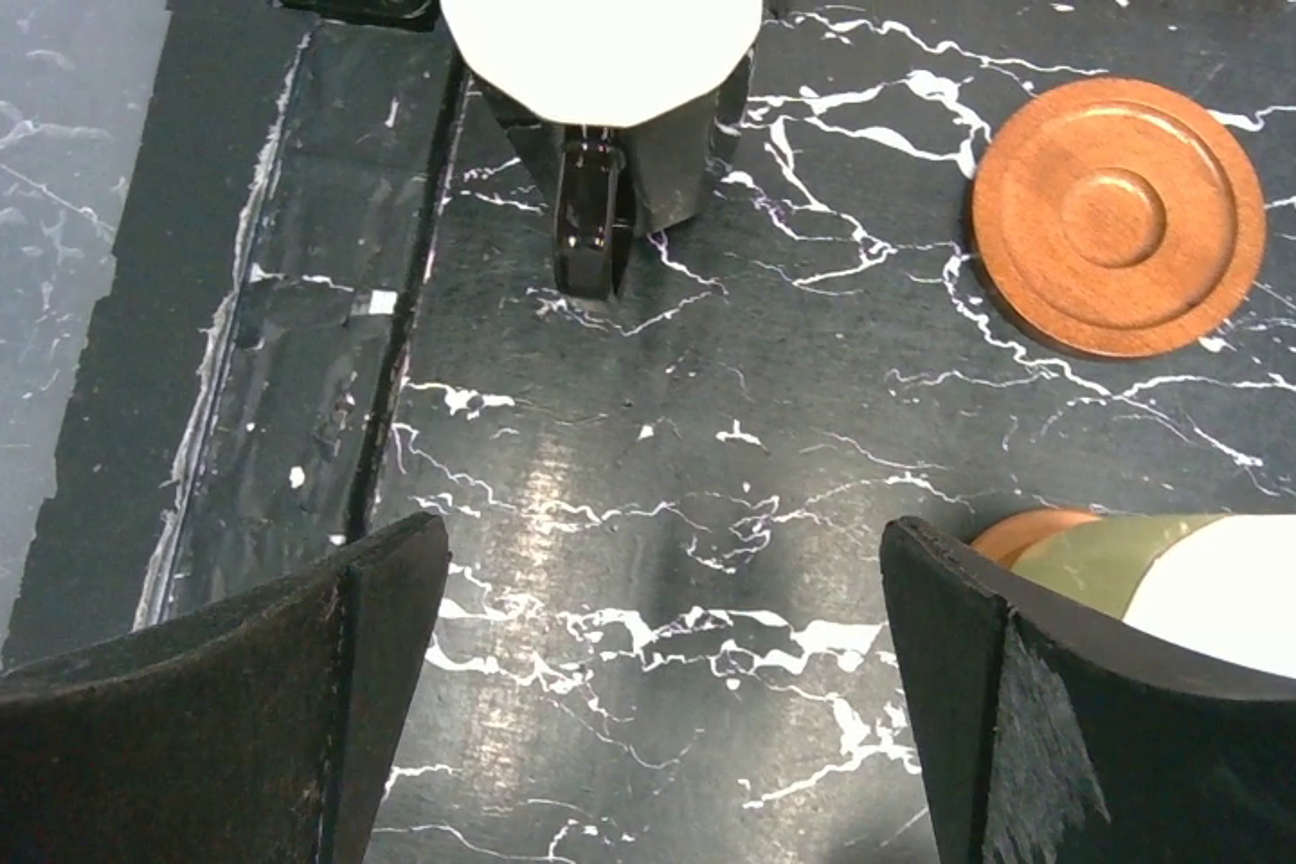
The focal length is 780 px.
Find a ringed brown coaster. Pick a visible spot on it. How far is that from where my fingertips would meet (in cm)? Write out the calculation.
Where the fingertips would meet: pixel (658, 532), depth ≈ 14.9 cm
Ringed brown coaster: pixel (1120, 206), depth ≈ 29.7 cm
Forward = object depth - fingertip depth = 29.7 - 14.9 = 14.8 cm
Right of the fingertips ≈ 16.9 cm
Down from the fingertips ≈ -10.7 cm
Distance = √(forward² + right² + down²) = √(14.8² + 16.9² + (-10.7)²) = 24.9 cm
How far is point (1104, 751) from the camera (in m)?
0.070
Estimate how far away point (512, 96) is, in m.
0.192
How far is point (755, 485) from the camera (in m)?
0.293
